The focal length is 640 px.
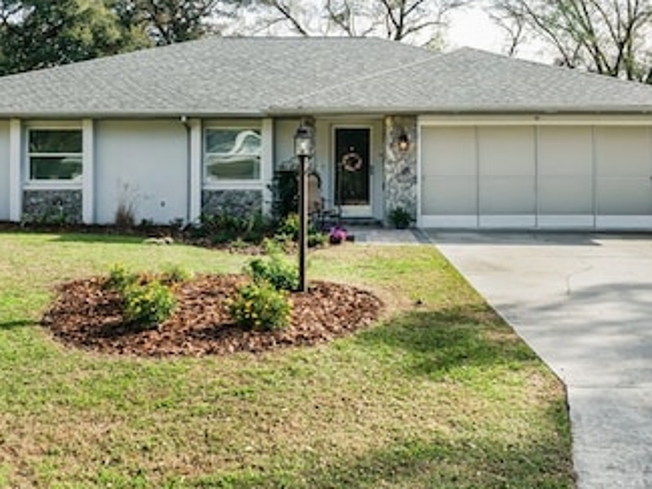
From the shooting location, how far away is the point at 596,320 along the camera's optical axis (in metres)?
6.10

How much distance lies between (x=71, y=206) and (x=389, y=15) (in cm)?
2058

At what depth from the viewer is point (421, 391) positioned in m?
4.27

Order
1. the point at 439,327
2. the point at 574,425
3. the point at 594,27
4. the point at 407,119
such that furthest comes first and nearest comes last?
the point at 594,27, the point at 407,119, the point at 439,327, the point at 574,425

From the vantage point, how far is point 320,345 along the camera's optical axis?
17.2 feet

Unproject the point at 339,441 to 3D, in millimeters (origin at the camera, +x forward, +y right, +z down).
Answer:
(3593, 77, 1062)

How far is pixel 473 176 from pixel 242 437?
10.4 metres

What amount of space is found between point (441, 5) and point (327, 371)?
27970mm

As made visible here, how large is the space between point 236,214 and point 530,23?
2119cm

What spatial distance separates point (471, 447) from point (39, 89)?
13320 millimetres

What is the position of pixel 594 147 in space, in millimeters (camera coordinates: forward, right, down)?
(12887, 5572, -2013)

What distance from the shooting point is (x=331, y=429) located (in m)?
3.74

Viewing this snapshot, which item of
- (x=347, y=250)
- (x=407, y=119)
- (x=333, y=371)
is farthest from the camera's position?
(x=407, y=119)

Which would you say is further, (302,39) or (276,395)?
(302,39)

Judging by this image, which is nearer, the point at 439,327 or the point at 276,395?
the point at 276,395

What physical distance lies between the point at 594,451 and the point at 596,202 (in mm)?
10556

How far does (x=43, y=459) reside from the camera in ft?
11.3

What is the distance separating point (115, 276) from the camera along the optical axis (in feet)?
20.1

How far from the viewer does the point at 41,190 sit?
13.6 m

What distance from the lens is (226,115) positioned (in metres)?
12.9

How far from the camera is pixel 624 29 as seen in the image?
26817 millimetres

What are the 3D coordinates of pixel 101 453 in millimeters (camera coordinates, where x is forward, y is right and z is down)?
(3498, -1167, 1079)
